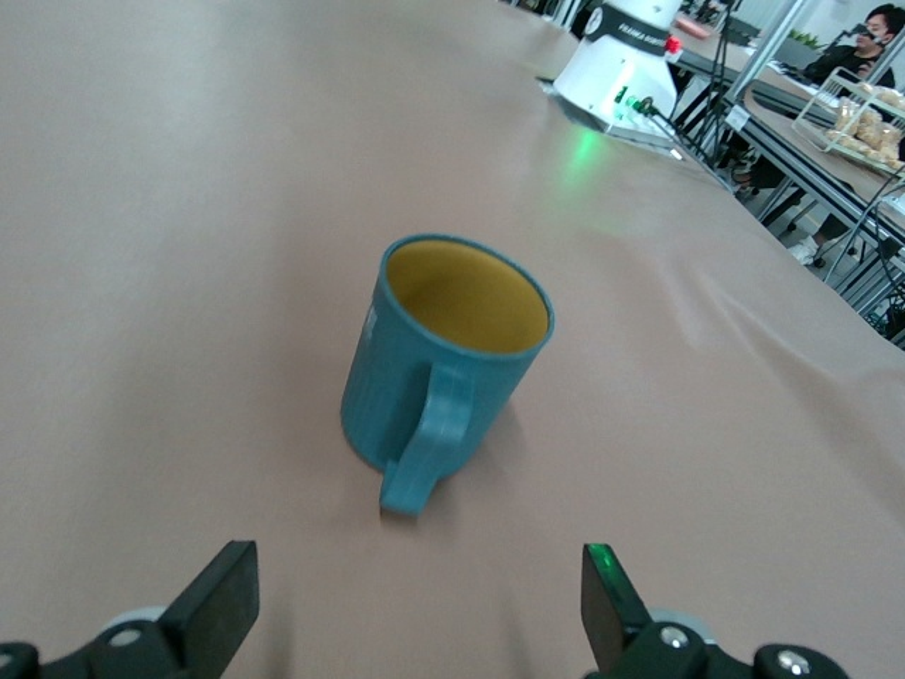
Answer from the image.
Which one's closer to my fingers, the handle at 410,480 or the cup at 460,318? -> Out of the handle at 410,480 and the cup at 460,318, the TCP is closer to the handle.
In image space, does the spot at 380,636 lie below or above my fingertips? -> In the frame, the spot at 380,636 is below the fingertips.
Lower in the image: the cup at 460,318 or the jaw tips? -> The jaw tips are lower in the image.
